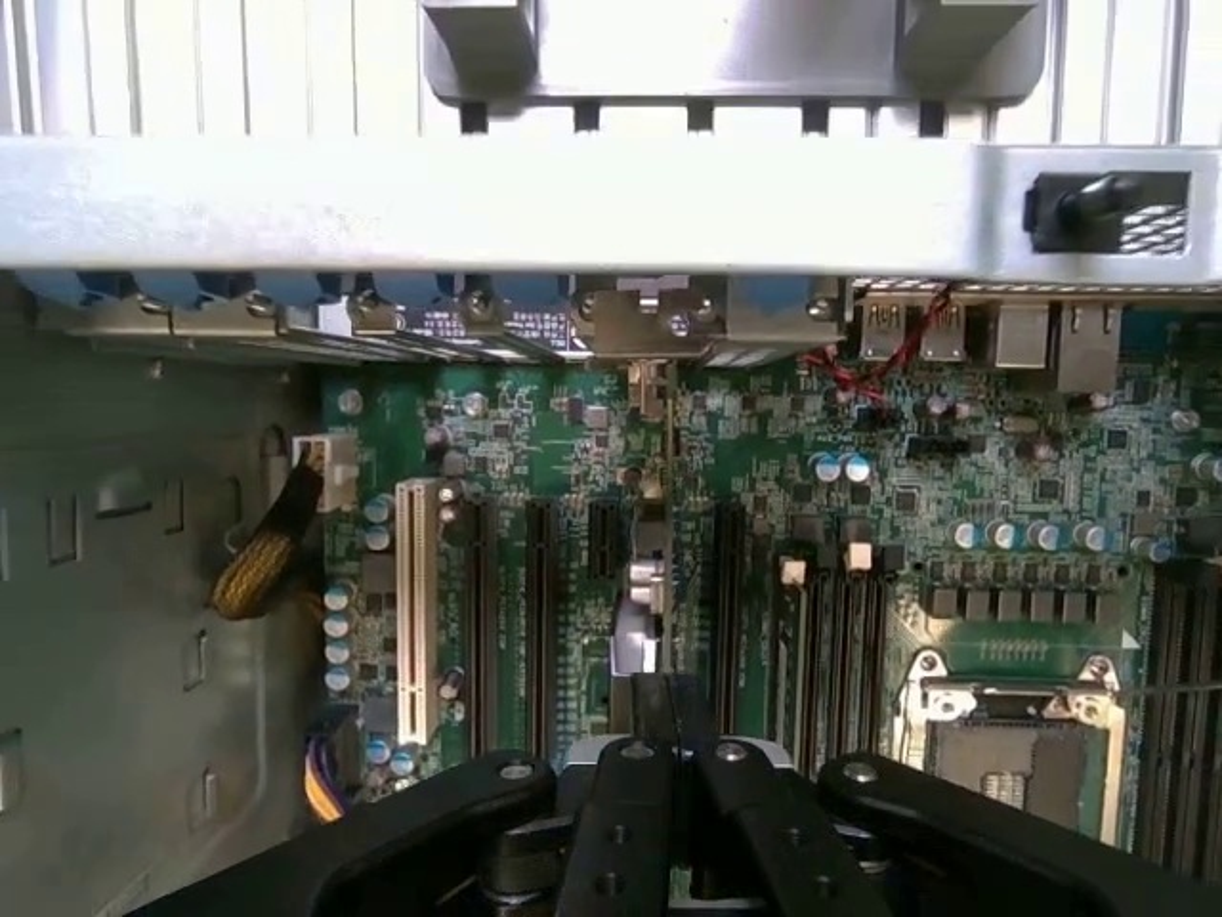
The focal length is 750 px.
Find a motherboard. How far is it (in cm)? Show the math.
Position in the image: (919, 572)
Opposite edges: (329, 584), (1180, 584)
Size in pixels = 1180 - 329 = 851 px
Physical size ≈ 28.0 cm
Depth = focal length · physical size / size in pixels = 750 · 28.0 / 851 = 24.7 cm
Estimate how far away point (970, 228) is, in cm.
9.2
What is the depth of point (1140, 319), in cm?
22.9
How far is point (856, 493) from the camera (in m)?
0.246
